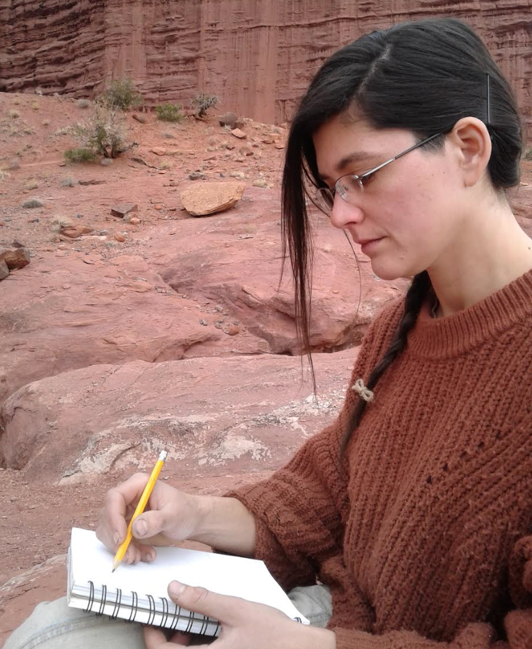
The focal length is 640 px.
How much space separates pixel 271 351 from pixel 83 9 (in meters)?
15.6

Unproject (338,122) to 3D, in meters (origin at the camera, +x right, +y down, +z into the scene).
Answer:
(0.14, -0.38, 1.22)

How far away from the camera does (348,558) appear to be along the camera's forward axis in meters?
1.38

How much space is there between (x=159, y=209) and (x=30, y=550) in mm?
7592

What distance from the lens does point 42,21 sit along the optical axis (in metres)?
18.9

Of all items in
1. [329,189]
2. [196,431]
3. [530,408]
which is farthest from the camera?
[196,431]

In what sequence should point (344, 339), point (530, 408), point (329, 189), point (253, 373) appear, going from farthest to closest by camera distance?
1. point (344, 339)
2. point (253, 373)
3. point (329, 189)
4. point (530, 408)

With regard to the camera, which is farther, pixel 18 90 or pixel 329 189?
pixel 18 90

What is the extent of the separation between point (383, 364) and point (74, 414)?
3.15 metres

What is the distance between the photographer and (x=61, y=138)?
44.9 ft

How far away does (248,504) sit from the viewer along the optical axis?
5.10ft

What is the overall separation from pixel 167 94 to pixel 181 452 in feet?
48.6

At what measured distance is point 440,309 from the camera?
1405 millimetres

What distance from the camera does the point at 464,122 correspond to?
114 cm

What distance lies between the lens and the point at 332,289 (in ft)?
22.6

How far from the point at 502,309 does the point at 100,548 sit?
3.14 ft

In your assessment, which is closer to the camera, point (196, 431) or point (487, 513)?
point (487, 513)

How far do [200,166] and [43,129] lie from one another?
4.55 meters

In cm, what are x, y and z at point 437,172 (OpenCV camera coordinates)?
(31, -27, 115)

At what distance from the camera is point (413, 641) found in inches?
41.6

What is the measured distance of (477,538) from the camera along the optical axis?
1070mm

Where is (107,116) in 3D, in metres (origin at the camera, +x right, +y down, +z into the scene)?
(-3.23, -4.21, 13.09)
